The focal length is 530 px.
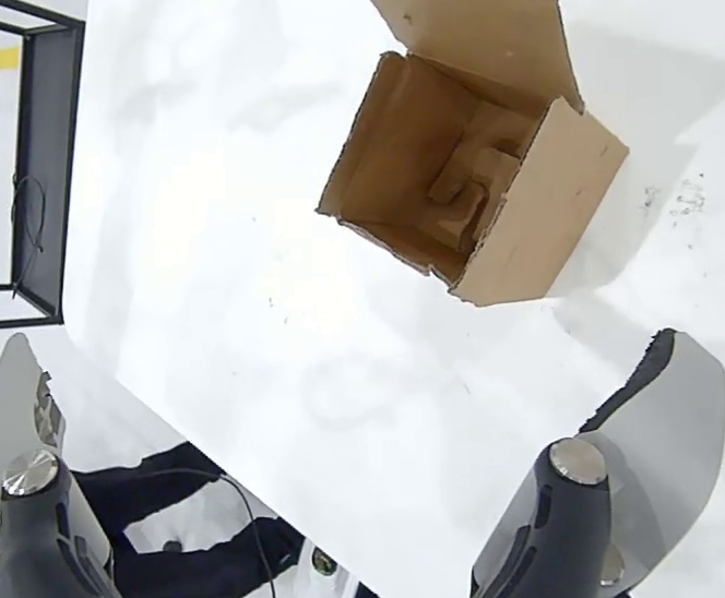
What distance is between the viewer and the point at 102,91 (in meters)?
0.512

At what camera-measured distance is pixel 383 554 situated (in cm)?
34.0

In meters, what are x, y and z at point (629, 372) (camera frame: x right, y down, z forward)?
(0.121, 0.035, 0.250)

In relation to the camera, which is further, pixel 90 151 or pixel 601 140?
pixel 90 151

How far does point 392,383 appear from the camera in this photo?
33.0cm

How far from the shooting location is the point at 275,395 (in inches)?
15.50

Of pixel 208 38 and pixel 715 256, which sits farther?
pixel 208 38

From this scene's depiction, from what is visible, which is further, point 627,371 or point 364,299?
point 364,299

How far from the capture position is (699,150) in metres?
0.229

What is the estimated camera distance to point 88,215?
0.547 meters

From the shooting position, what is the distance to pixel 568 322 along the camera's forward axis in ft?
0.872

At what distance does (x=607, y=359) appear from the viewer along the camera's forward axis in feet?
0.838

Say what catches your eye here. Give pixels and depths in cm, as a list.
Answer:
- carton (467, 181): 27.4 cm

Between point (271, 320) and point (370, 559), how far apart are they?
7.11 inches

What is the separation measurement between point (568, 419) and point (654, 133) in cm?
14.0

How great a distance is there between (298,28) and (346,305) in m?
0.195

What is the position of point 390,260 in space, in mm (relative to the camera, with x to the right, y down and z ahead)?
(11, -23, 327)

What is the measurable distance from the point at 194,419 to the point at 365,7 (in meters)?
0.357
